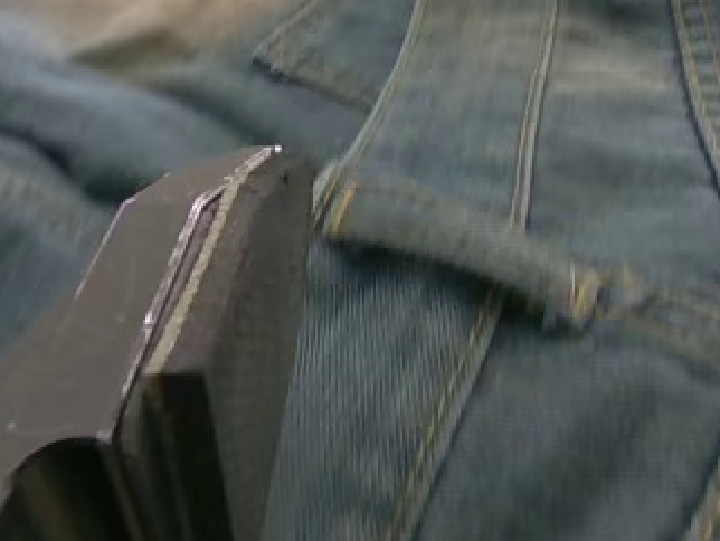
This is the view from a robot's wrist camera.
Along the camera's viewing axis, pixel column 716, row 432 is 7 in out.
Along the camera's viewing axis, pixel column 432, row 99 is 10 in out.
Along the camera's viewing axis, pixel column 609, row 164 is 9 in out.
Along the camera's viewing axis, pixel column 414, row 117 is 10 in out.
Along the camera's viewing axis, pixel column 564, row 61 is 10 in out.
